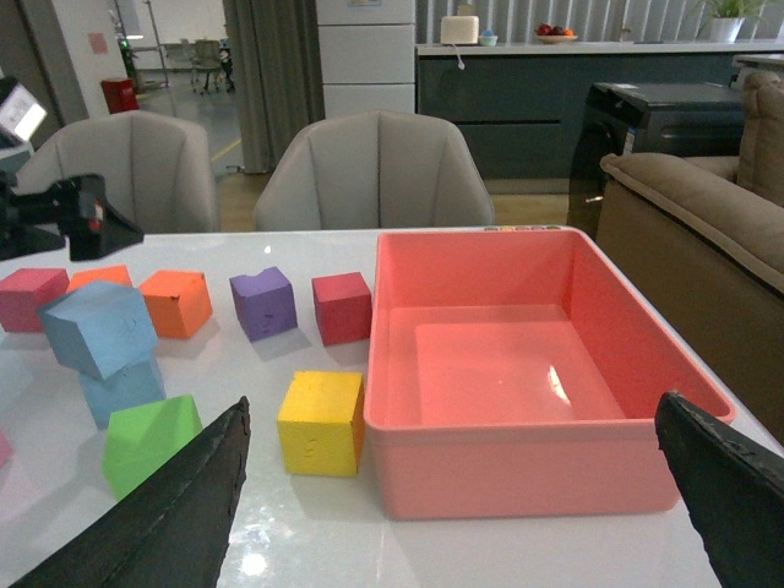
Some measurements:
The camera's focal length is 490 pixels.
Lining the jaws up with the block seen at (320, 417) requires a translation of 65mm left and 200mm down.
Measured along the approach axis, the fingertips are short of the block seen at (320, 417) by 207mm.
Measured from the fingertips, the pink bin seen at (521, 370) is 449mm away.
